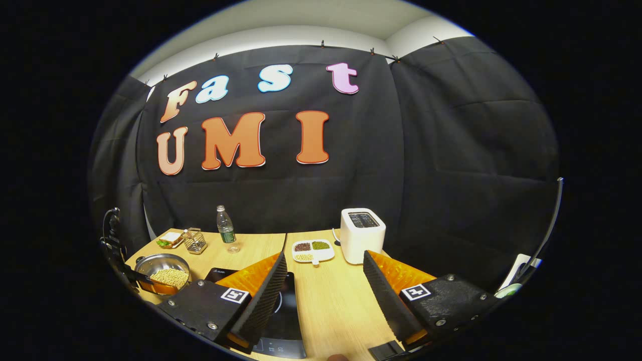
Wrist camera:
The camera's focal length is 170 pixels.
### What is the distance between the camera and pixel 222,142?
Estimated at 69.3 centimetres.

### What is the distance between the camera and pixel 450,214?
Estimated at 59.9 centimetres.

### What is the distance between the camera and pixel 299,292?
Estimated at 35.4 centimetres.

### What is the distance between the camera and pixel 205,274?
Estimated at 36.5 centimetres.

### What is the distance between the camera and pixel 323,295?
Estimated at 34.2 centimetres.

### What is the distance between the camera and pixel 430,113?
Estimated at 65.5 centimetres.

